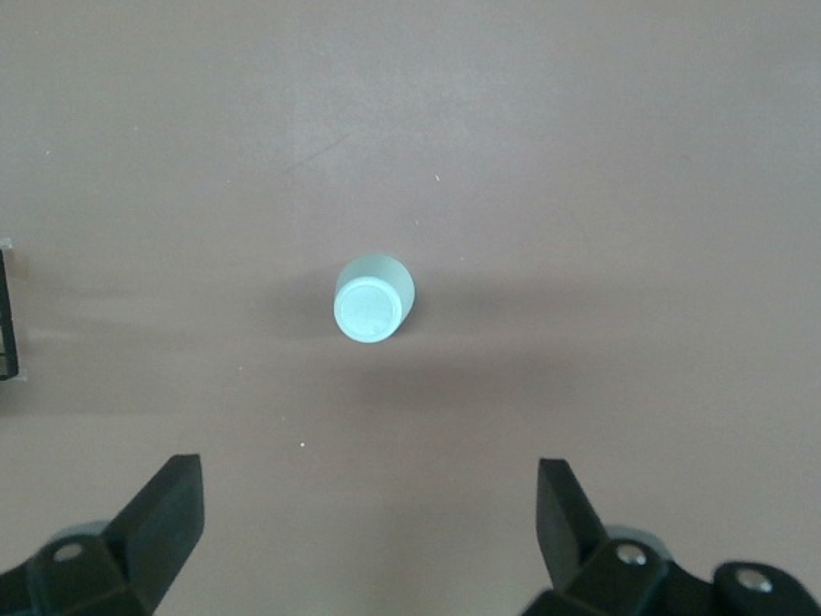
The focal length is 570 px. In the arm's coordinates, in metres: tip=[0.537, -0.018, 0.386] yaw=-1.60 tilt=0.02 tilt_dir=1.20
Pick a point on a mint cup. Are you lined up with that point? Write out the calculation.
Mint cup: pixel (372, 297)
Where the gripper would land: (405, 291)
Error right in the image ≈ -0.026 m
Error up in the image ≈ 0.000 m
Image right, in the arm's axes = (cos(yaw), sin(yaw)) = (cos(-1.60), sin(-1.60)) = (-0.029, -1.000)
Image up, in the arm's axes = (-sin(yaw), cos(yaw)) = (1.000, -0.029)
Move = error right * image right + error up * image up = -0.026 * (-0.029, -1.000) + 0.000 * (1.000, -0.029) = (0.001, 0.026) m
Goal = tip + move = (0.537, -0.018) + (0.001, 0.026) = (0.538, 0.008) m
Length of the move = sqrt(0.001^2 + 0.026^2) = 0.026 m
Lined up (within 0.02 m)? 0.026 >= 0.02, so no
